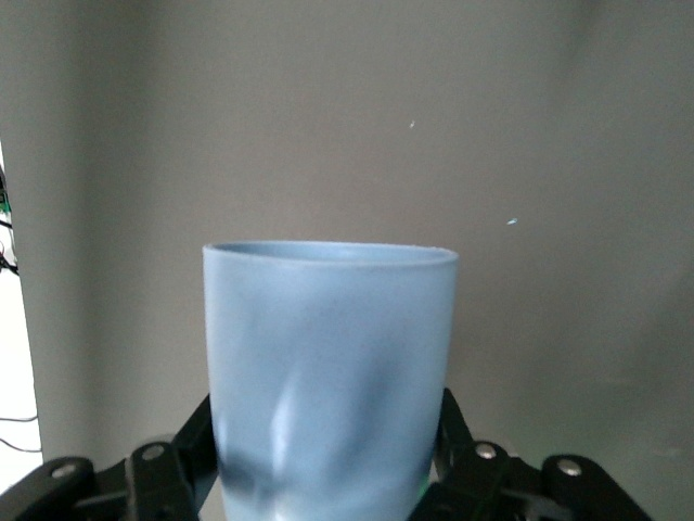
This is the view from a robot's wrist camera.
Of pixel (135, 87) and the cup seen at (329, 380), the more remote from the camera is pixel (135, 87).
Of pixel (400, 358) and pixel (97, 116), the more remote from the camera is pixel (97, 116).
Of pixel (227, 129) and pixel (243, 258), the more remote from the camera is pixel (227, 129).
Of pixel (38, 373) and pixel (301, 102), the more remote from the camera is pixel (38, 373).
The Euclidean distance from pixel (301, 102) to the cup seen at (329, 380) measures 42.0 cm.
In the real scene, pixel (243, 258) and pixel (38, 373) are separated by 80.5 cm, point to point.
